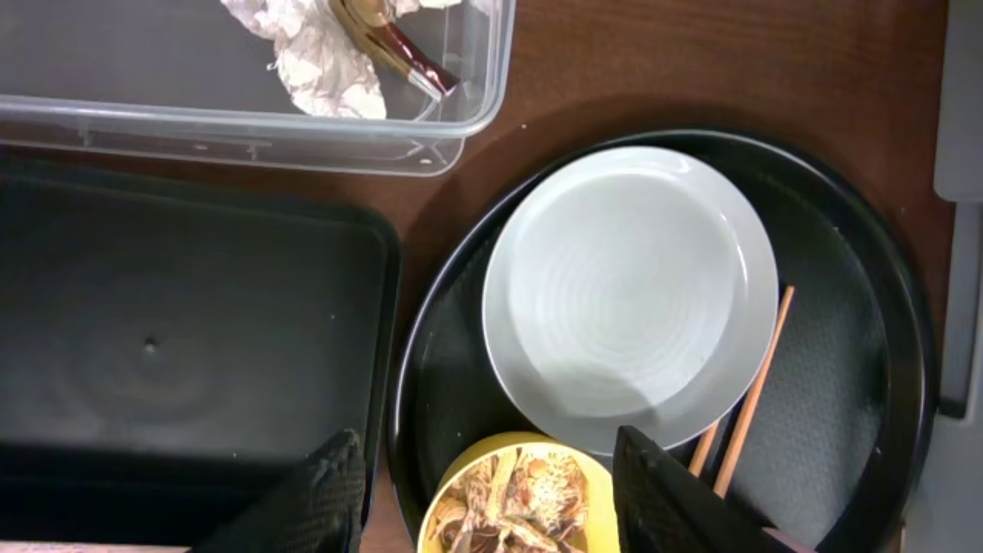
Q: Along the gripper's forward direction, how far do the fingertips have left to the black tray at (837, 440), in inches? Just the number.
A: 7.7
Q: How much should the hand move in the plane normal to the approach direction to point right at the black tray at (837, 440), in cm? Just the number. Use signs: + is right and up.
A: 24.6, -18.6
